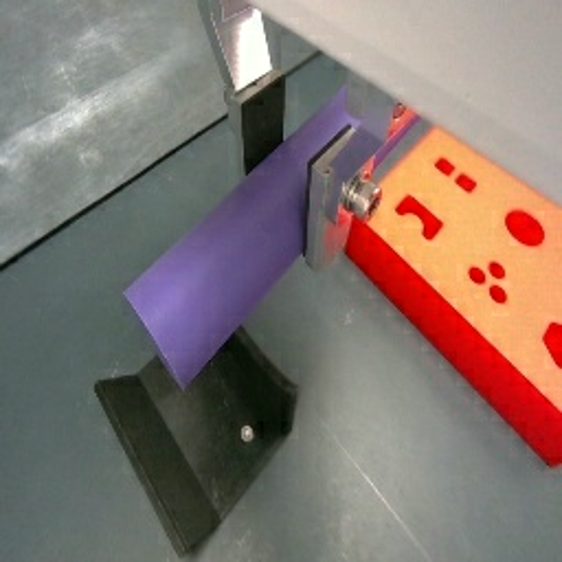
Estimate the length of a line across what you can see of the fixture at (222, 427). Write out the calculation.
Real size ≈ 12.1 cm
Opposite edges: (136, 471), (295, 390)
Apparent size = √((295 - 136)² + (471 - 390)²) = 178 px
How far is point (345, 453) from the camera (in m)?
0.284
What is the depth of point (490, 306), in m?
0.289
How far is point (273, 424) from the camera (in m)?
0.286
